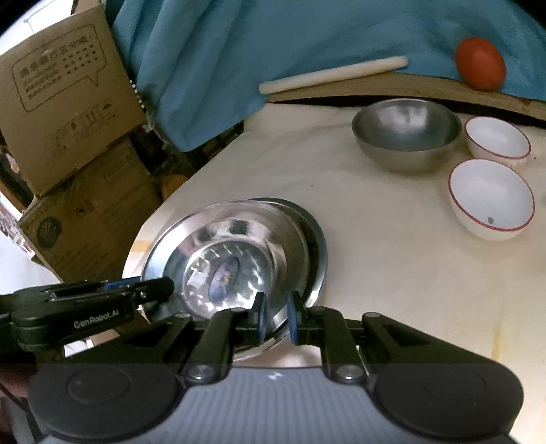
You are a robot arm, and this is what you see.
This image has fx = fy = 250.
- the steel bowl at pixel (x=406, y=137) camera range: 26cm
- the white rod at pixel (x=334, y=73) z-depth: 31cm
- estimated depth of the blue cloth at pixel (x=273, y=34): 30cm
- extra depth of point (x=324, y=179) over point (x=424, y=169): 8cm
